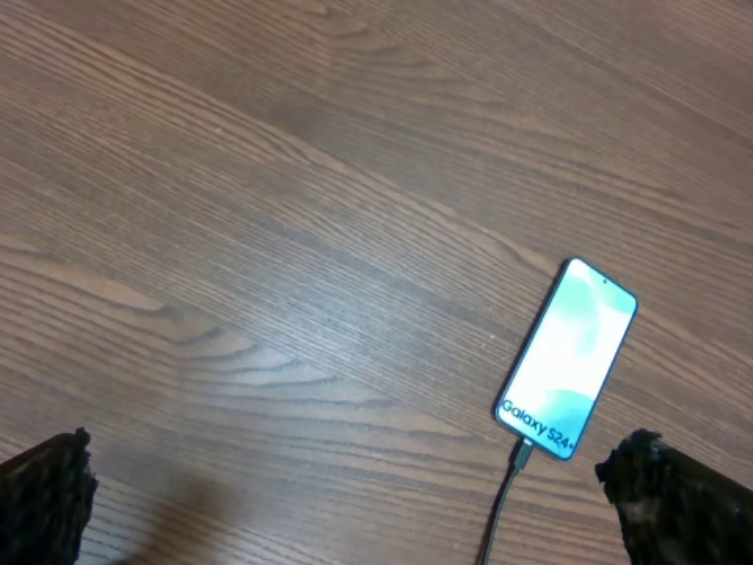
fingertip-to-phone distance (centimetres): 37.4
